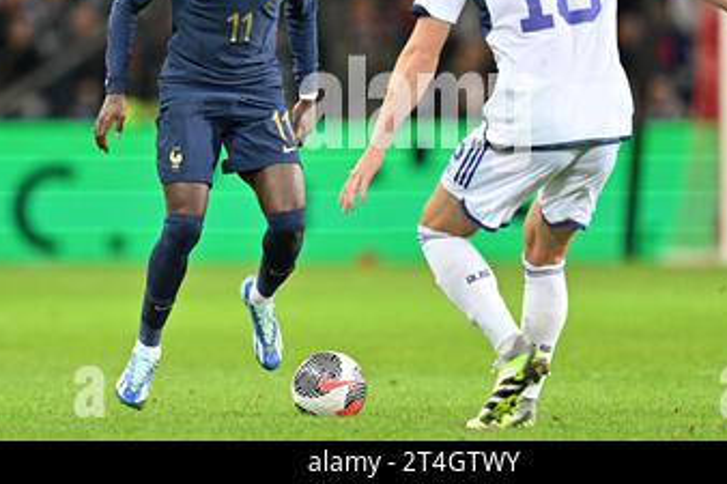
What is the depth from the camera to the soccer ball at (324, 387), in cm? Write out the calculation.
Opposite edges: (290, 386), (367, 387)
Physical span across the view: about 31.4 cm
Span in pixels = sqrt((367 - 290)^2 + (387 - 386)^2) = 77 px
Focal length: about 4500 px
Distance from the camera = focal length * physical span / span in pixels = 4500 * 31.4 / 77 = 1835.1 cm
